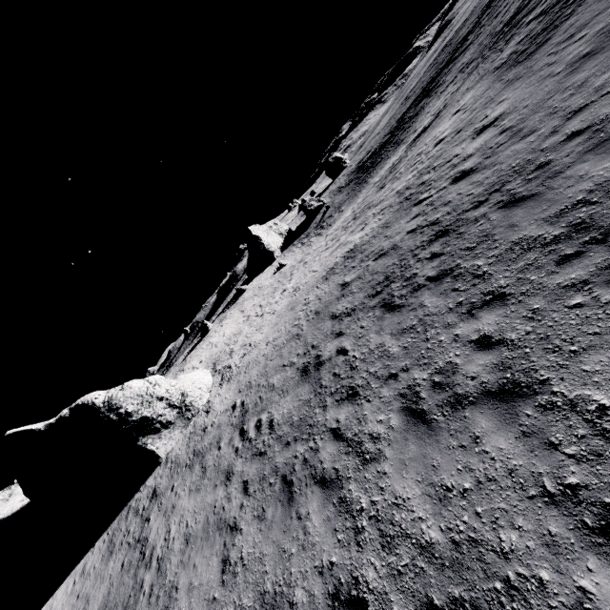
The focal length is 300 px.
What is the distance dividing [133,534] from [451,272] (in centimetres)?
1714

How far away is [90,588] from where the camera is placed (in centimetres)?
1317

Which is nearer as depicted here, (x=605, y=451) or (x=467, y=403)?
(x=605, y=451)

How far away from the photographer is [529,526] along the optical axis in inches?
143

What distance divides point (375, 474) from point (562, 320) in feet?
13.9

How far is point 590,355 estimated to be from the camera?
4.20 m

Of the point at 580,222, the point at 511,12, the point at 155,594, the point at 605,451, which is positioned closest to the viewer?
the point at 605,451

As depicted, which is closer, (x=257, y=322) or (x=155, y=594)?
(x=155, y=594)

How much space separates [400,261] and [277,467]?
25.8 feet

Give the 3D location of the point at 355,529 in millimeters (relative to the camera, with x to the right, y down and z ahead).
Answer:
(908, 4074, 5535)

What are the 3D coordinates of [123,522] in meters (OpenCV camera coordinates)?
(-9.17, 11.00, 15.40)

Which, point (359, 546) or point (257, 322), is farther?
point (257, 322)

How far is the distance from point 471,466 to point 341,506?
2.83 m

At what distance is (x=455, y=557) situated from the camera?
13.3ft

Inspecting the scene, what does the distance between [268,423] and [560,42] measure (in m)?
17.6

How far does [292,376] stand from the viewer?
12266 millimetres

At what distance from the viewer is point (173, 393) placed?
19.1 meters

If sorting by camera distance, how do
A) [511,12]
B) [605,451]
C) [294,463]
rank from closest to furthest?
1. [605,451]
2. [294,463]
3. [511,12]

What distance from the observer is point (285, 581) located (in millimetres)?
6066

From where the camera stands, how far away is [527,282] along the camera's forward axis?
19.0 ft

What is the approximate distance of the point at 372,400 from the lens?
290 inches

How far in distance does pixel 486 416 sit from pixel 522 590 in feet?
6.90

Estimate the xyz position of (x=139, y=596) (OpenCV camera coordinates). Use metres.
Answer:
(-5.48, 9.64, 10.10)
